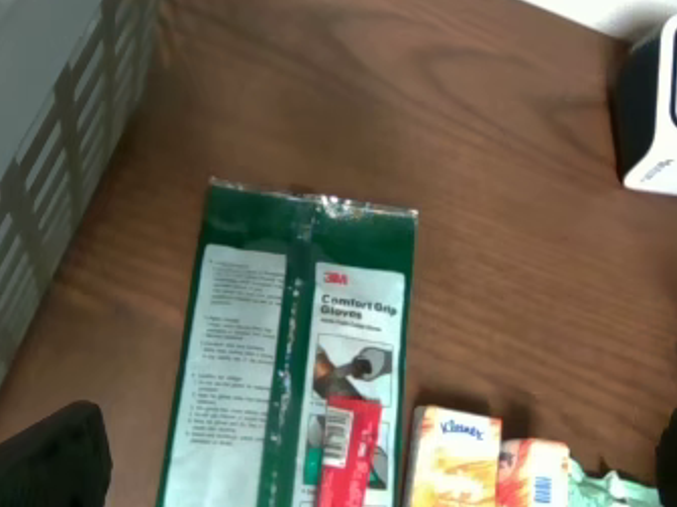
the package near (304, 259) camera depth: 42.4 centimeters
the package near (304, 259) left/right of gripper: left
